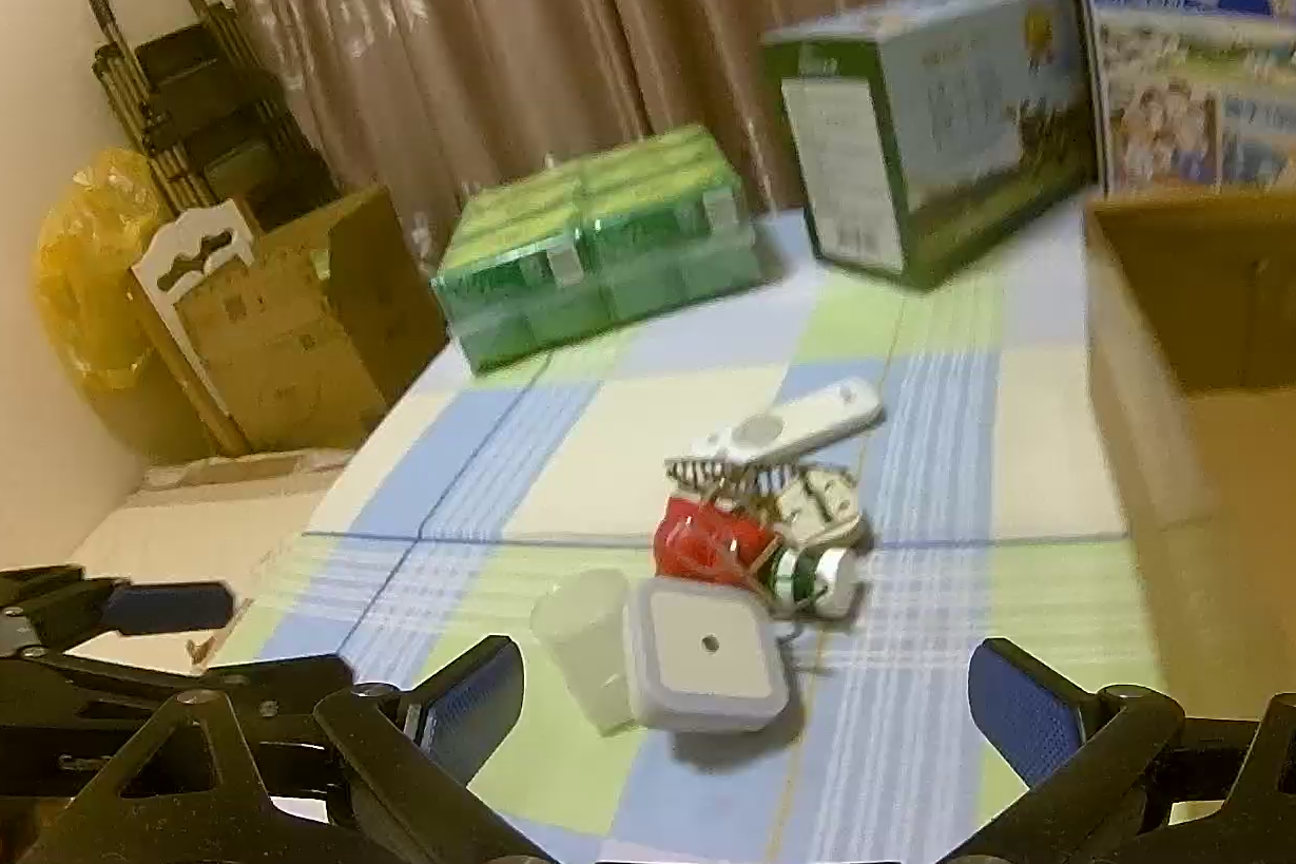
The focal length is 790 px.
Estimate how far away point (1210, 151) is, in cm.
52.9
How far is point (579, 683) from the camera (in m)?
0.368
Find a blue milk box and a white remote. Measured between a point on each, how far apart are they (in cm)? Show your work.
Blue milk box: at (1214, 12), depth: about 45.0 cm
White remote: at (787, 430), depth: about 46.6 cm
Difference across the image: about 46.1 cm
Depth difference = 46.6 - 45.0 = 1.6 cm
Distance = sqrt(difference across the image^2 + depth difference^2) = sqrt(46.1^2 + 1.6^2) = 46.1 cm
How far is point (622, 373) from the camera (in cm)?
59.8
